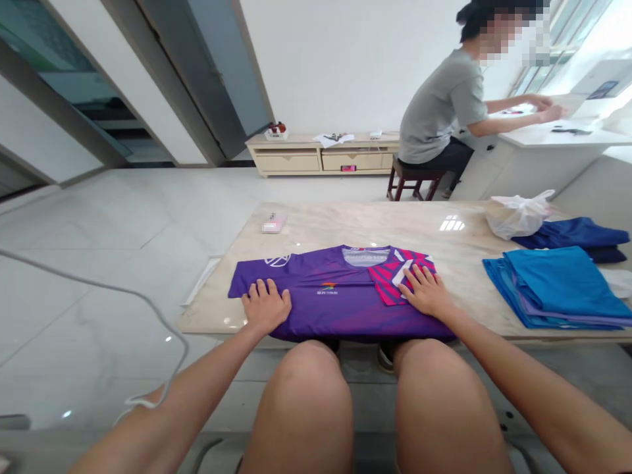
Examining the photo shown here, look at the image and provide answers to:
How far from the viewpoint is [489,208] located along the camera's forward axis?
63.5 cm

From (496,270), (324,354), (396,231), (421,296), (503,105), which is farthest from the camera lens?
(503,105)

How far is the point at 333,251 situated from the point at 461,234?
484 mm

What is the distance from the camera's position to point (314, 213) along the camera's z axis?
892 mm

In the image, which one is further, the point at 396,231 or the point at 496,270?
the point at 396,231

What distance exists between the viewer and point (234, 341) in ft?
1.184

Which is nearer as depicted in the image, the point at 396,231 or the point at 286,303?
the point at 286,303

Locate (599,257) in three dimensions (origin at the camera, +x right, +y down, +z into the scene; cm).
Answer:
(86.9, 8.2, 50.4)

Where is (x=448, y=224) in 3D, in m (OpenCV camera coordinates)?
(0.514, -0.066, 0.729)

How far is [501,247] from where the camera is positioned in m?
0.607

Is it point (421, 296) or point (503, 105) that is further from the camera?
point (503, 105)

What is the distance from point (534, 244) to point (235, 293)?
37.24 inches

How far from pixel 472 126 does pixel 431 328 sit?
1.095 meters

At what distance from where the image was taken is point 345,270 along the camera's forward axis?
2.013ft

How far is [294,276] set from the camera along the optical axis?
62.7 cm

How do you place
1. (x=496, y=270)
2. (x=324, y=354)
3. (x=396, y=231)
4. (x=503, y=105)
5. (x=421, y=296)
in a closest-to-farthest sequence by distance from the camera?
(x=324, y=354) → (x=421, y=296) → (x=496, y=270) → (x=396, y=231) → (x=503, y=105)

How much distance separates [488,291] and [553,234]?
1.217 feet

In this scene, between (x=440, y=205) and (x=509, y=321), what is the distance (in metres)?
0.648

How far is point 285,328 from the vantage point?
1.661 feet

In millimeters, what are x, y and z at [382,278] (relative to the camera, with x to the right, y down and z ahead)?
(193, 158, 567)

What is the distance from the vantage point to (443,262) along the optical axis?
0.586m

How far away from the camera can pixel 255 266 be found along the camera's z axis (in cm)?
68.8

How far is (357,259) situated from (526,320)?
1.502 ft
